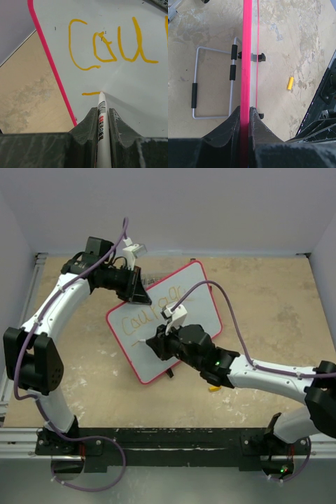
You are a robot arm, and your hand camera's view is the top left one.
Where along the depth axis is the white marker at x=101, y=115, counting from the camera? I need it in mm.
Roughly 121 mm from the viewpoint.

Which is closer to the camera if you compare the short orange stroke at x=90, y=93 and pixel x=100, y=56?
Pixel x=100, y=56, I think.

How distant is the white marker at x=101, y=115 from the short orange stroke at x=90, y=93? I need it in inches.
Approximately 2.6 in.

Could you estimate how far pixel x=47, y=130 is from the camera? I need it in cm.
Approximately 36.1 cm.

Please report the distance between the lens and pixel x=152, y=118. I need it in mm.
Close to 174 mm.

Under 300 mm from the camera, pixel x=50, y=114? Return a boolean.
False

